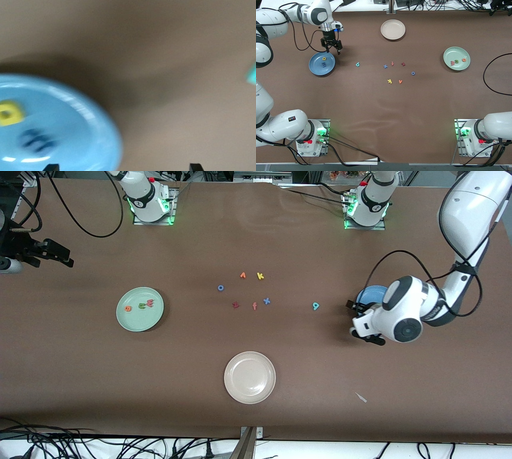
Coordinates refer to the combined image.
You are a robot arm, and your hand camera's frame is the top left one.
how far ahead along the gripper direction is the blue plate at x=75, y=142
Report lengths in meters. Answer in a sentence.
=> Only counting the approach direction, the blue plate at x=75, y=142 is forward of the fingertip plane by 0.096 m.
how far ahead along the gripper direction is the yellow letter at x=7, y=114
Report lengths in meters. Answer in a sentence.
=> Only counting the approach direction, the yellow letter at x=7, y=114 is forward of the fingertip plane by 0.066 m.
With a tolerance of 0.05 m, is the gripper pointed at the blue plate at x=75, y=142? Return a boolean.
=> false
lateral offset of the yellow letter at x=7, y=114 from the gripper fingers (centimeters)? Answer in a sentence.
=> I need to move sideways to line up with the yellow letter at x=7, y=114, and the move is 12.2 cm left.
